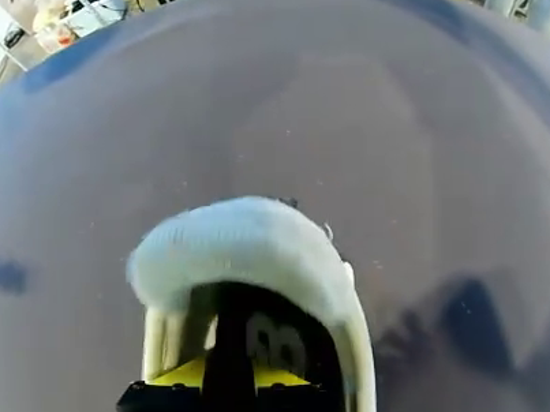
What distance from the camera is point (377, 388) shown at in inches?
5.47

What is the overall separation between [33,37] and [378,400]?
3.194 m

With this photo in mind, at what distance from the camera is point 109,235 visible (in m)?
0.175

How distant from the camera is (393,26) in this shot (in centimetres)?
23.1

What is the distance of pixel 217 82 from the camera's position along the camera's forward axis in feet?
0.690

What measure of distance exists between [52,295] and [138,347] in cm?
8.6

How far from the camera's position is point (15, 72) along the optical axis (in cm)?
148.2

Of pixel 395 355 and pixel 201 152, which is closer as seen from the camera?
pixel 395 355

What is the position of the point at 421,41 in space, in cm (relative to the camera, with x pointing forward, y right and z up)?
(22.4, 14.8, 16.4)

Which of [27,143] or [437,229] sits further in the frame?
[27,143]

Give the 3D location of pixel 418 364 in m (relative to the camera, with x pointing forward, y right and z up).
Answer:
(0.142, 0.092, -0.091)

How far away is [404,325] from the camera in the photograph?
150 millimetres

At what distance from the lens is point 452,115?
0.641 feet

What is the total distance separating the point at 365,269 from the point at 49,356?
23.5cm

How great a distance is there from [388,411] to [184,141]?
22.4 cm

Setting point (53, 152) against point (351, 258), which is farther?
point (53, 152)

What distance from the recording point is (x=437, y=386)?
0.446 ft
